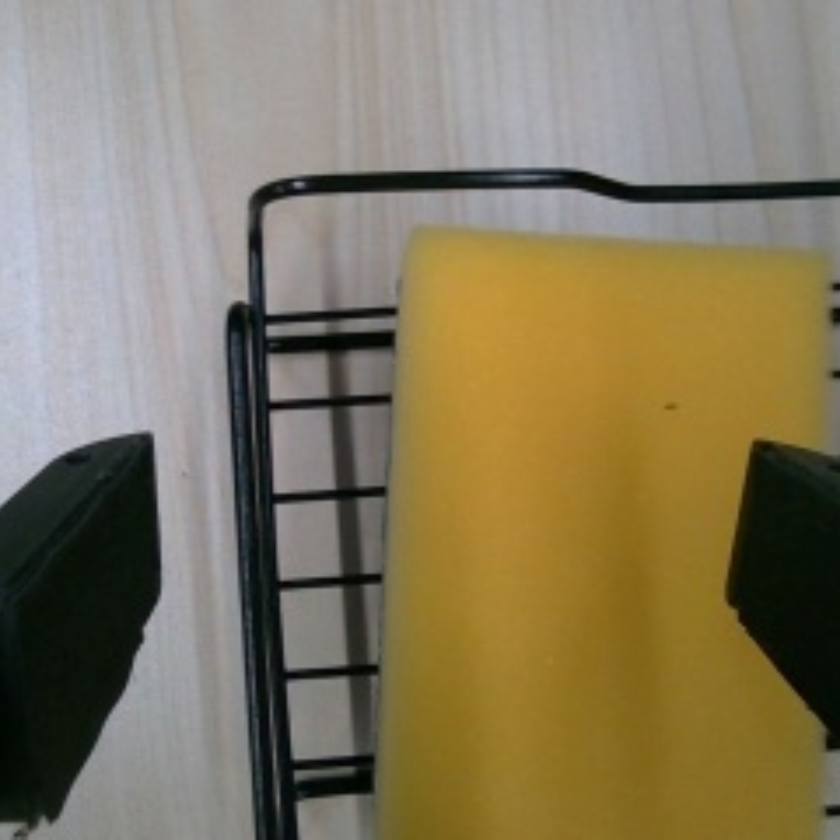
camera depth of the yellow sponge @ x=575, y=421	120mm
